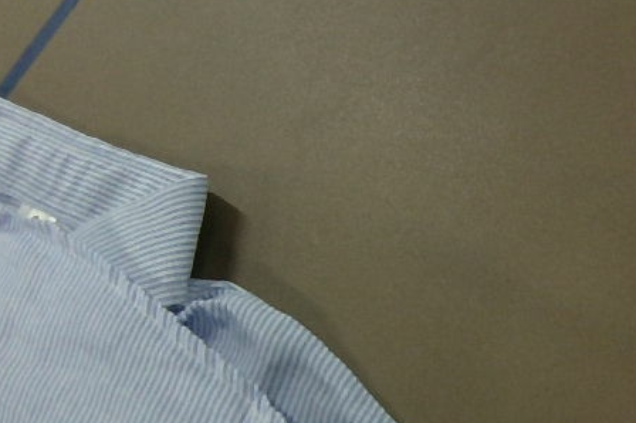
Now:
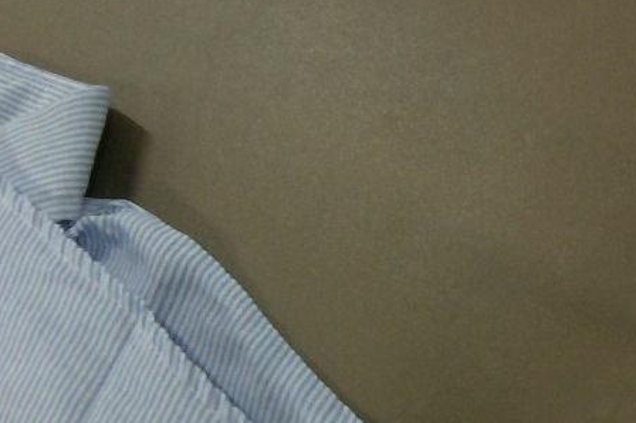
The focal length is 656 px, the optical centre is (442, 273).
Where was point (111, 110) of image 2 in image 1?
[209, 194]
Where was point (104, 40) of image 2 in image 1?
[194, 123]
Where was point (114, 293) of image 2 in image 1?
[228, 377]
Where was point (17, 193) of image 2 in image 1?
[130, 282]
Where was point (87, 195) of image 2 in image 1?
[190, 277]
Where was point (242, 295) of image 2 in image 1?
[347, 374]
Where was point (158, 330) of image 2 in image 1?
[274, 413]
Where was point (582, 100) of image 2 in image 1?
out of view
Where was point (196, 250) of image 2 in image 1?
[301, 331]
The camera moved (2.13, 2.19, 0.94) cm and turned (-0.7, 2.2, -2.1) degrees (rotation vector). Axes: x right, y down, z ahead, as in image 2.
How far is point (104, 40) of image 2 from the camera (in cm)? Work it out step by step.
Same point in image 1: (194, 123)
Lens distortion: small
Without the rotation = (194, 123) rotated by (0.7, -2.2, 2.1) degrees = (170, 103)
Parallax in x = 170 - 104 = 66 px
Pixels from centre = 170 - 442 = -272 px
Depth = (focal length * move right - pixels from centre * move ahead) / parallax = (656 * 2.13 - (-272) * 0.94) / 66 = (1397.28 - (-255.68)) / 66 = 1652.96 / 66 = 25.0 cm
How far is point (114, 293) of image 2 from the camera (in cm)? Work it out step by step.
Same point in image 1: (228, 377)
Lens distortion: small
Without the rotation = (228, 377) rotated by (0.7, -2.2, 2.1) degrees = (197, 362)
Parallax in x = 197 - 114 = 83 px
Pixels from centre = 197 - 442 = -245 px
Depth = (focal length * move right - pixels from centre * move ahead) / parallax = (656 * 2.13 - (-245) * 0.94) / 83 = (1397.28 - (-230.3)) / 83 = 1627.58 / 83 = 19.6 cm
